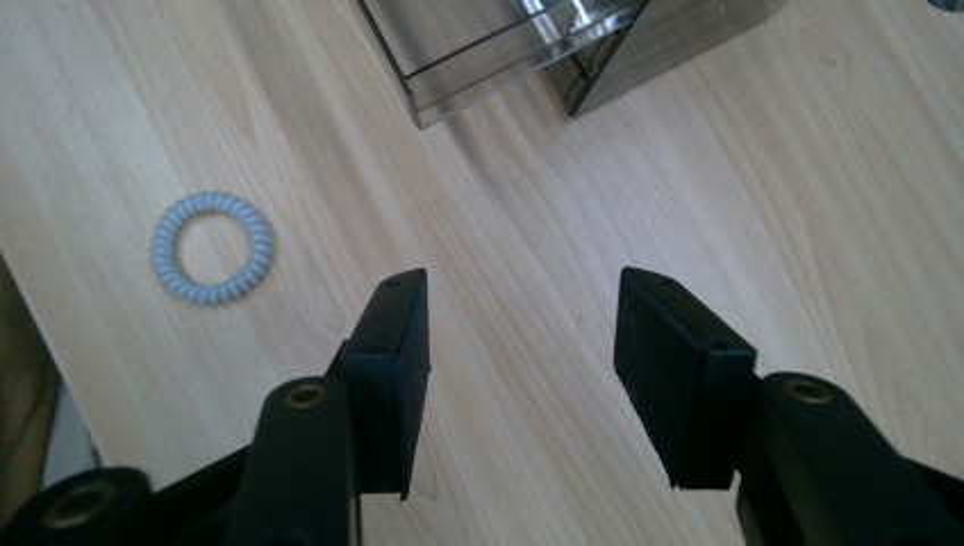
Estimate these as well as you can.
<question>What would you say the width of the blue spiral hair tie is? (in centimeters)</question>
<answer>5.2cm</answer>
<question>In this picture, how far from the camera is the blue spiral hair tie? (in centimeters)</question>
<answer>22.4cm</answer>
